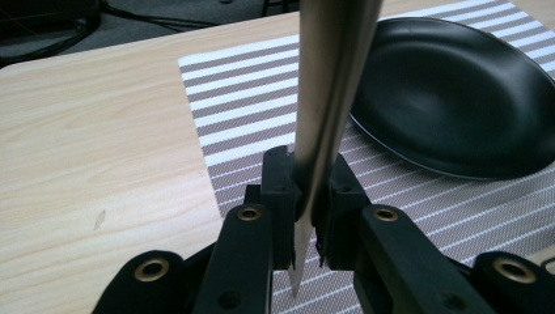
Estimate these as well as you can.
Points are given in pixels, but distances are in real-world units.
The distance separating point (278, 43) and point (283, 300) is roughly 27.3 cm.
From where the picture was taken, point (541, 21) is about 36.4 cm away.
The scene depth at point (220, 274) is 5.4 cm.
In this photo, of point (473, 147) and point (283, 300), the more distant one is point (473, 147).
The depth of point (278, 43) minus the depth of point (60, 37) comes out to -98.1 cm.
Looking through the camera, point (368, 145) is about 25.9 cm away.
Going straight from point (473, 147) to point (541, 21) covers 26.1 cm.
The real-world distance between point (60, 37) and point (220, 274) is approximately 171.5 cm.
